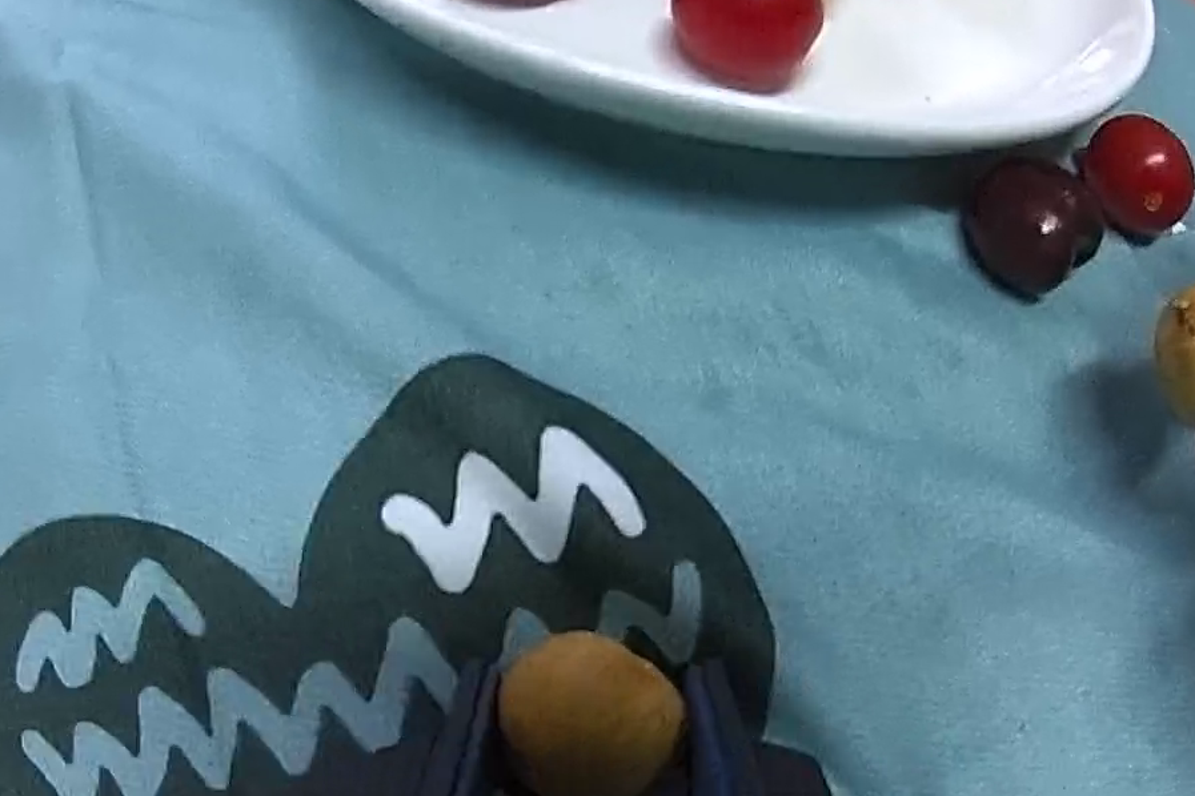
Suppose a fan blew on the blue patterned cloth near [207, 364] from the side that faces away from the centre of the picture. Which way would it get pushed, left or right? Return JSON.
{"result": "right"}
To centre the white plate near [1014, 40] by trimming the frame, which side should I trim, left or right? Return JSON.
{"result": "left"}
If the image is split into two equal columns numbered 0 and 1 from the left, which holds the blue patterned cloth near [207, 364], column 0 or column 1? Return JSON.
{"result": "column 0"}
